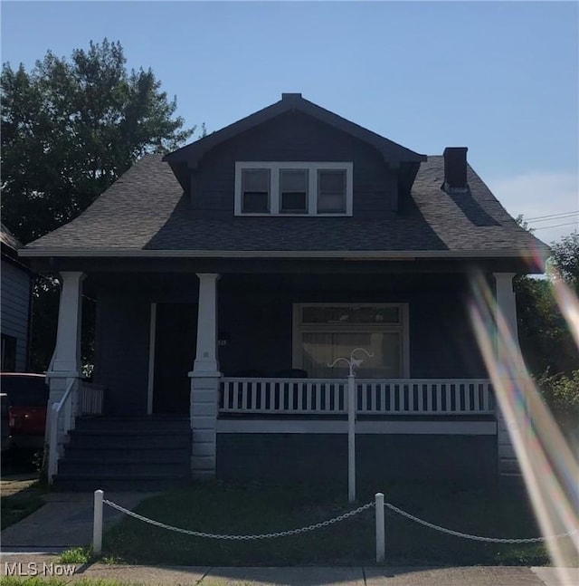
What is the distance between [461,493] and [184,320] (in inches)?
249

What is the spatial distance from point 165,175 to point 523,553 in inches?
460

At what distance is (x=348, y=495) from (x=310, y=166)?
253 inches

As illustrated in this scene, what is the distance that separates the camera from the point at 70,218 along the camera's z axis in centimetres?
2862

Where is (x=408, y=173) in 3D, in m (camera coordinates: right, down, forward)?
(2.20, -2.21, 14.02)

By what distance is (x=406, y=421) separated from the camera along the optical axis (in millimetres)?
11773

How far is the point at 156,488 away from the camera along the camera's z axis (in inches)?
428

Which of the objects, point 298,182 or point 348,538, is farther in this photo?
point 298,182

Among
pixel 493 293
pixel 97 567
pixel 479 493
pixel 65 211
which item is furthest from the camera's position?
pixel 65 211

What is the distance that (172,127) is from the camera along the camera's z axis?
105 ft

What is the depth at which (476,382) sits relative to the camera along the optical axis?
11.9 m

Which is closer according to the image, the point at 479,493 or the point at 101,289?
the point at 479,493

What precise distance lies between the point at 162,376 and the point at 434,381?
5.32m

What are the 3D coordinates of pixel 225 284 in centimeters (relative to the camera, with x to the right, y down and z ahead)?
(-112, -14, 1333)

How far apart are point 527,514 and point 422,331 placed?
17.1 feet

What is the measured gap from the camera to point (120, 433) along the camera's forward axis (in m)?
11.6

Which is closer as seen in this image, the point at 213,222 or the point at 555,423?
the point at 555,423

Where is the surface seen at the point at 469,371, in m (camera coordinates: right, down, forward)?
(3.31, 1.45, 13.95)

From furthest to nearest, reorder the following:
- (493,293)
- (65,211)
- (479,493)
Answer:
(65,211) > (493,293) > (479,493)

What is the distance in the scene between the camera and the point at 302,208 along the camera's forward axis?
1395cm

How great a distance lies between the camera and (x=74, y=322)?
1204 centimetres

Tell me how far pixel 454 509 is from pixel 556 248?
20.0m

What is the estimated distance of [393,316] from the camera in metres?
14.3
